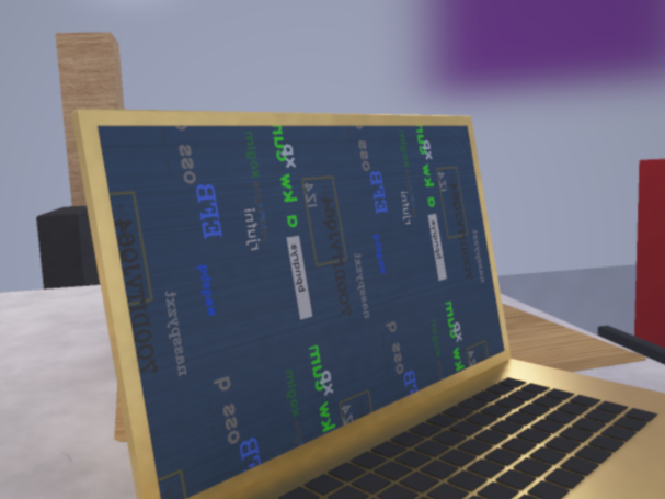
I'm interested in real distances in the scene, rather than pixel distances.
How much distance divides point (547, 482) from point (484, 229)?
0.25 m

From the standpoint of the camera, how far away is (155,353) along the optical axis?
326 millimetres

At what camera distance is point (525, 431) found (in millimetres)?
415

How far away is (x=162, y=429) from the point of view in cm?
32.4

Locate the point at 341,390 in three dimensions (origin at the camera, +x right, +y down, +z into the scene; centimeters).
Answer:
(0.6, 9.3, 41.5)

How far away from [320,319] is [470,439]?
0.12 meters

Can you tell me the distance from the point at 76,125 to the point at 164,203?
0.06 metres

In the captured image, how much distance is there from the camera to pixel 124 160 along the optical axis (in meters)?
0.32

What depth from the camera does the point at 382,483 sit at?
355 mm

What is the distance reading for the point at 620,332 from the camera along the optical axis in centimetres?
205.4

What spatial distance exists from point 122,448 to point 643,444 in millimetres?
342

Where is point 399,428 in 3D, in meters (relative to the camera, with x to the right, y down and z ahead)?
(0.045, 0.121, 0.427)

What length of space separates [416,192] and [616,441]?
21.9cm

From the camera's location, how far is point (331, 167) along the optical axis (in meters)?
0.43

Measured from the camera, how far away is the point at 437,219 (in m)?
0.51

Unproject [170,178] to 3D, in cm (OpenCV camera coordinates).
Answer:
(-8.9, -3.9, 34.2)

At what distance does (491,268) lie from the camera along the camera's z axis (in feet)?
1.82
